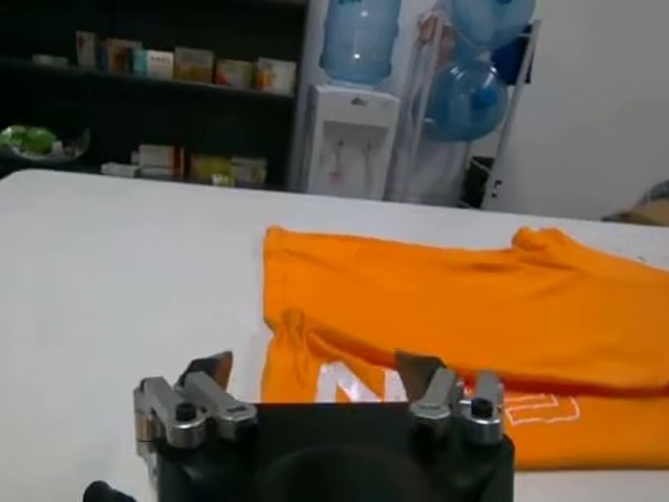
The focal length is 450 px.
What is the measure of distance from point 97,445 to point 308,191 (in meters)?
1.498

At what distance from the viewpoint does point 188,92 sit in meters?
1.786

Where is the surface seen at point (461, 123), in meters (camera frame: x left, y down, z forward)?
(-0.445, -0.451, 1.629)

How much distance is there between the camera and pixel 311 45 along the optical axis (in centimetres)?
176.6

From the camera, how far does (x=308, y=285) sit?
0.414 metres

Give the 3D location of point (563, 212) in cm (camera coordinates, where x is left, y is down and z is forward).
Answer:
(-111.7, -19.0, 228.6)

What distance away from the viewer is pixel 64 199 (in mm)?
524

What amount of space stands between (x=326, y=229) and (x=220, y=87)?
1207mm

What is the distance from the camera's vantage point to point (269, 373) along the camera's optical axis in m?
0.293

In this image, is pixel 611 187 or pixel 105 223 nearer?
pixel 105 223

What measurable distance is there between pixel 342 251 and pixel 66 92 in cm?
175.1

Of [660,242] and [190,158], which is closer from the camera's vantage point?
[660,242]

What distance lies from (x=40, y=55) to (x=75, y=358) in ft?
6.190

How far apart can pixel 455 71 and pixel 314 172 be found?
24.80 inches

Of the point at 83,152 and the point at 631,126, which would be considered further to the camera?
the point at 631,126

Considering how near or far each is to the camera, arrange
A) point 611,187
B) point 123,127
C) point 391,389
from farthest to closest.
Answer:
point 611,187, point 123,127, point 391,389

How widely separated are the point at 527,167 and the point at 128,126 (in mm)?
1798

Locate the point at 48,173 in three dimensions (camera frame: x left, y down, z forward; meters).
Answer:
(0.402, -0.108, 0.595)

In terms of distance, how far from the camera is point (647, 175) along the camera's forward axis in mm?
2267

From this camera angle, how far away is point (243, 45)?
1.770 m

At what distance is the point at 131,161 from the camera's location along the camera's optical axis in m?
1.770

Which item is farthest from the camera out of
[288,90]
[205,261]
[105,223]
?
[288,90]

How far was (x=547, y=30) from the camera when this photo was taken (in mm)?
1924
